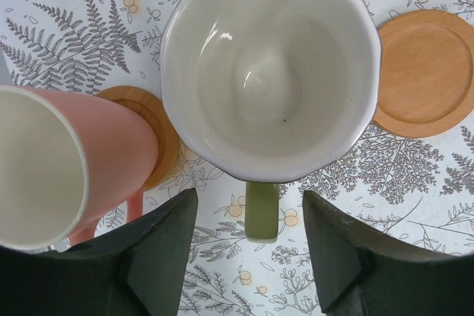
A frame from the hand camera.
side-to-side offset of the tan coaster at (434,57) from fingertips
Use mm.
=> right: 133 mm
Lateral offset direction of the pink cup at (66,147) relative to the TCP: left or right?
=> left
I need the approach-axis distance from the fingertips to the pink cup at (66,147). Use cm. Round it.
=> 4 cm
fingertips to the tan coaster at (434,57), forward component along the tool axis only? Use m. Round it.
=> 0.11 m
